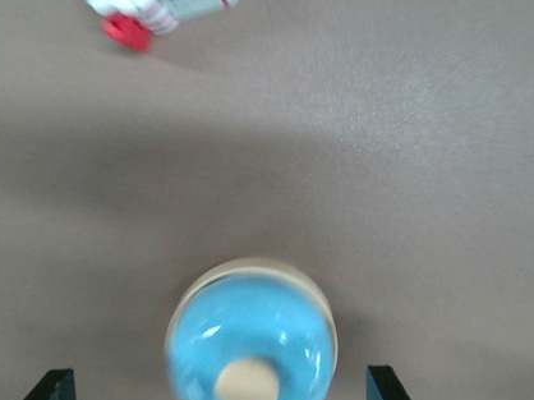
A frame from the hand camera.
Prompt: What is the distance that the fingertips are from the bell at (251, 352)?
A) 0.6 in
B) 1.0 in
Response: A

